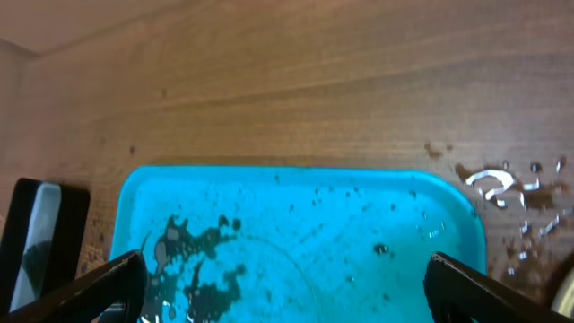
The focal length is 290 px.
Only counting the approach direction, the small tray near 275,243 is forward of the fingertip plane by 0.146 metres.
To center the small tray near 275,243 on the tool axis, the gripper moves 0.009 metres to the left and 0.115 metres down.
